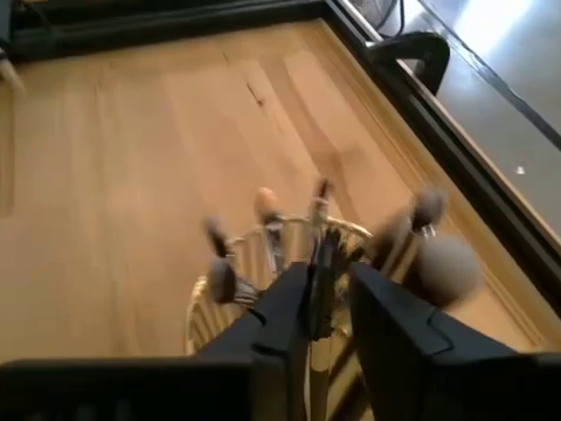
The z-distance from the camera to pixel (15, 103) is 0.320 m.
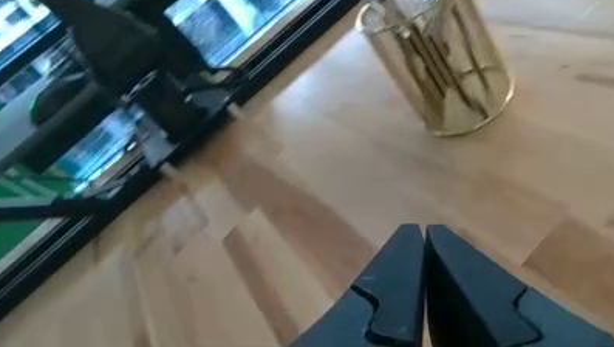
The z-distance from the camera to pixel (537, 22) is 0.399 m.
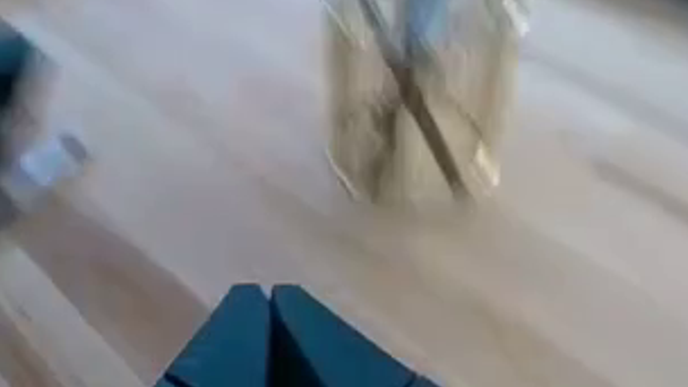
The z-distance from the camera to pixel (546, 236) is 0.357 m.
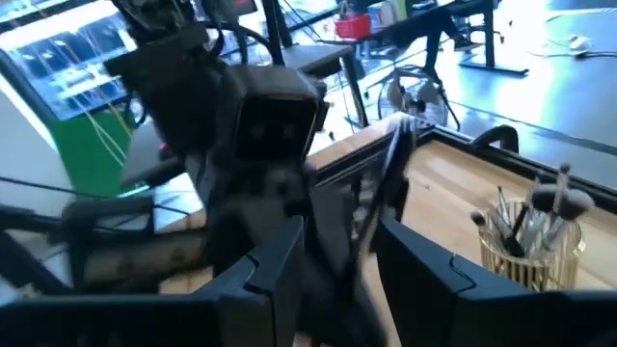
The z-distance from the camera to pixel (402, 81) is 2.226 m.
